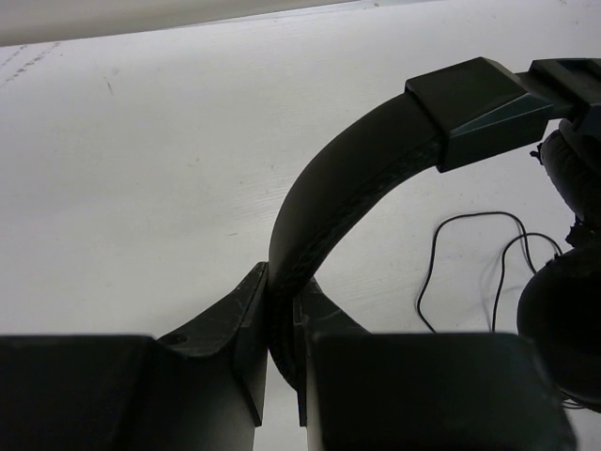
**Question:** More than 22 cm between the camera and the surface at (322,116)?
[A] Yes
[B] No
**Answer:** A

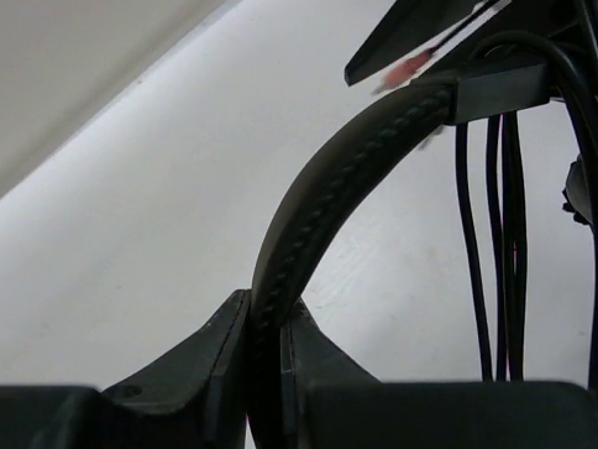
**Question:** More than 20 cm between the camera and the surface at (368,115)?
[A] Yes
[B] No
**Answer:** B

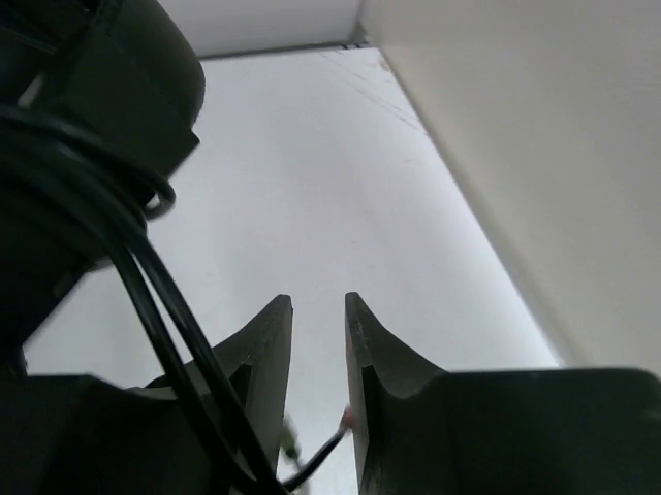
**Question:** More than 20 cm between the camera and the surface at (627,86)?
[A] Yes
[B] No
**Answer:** A

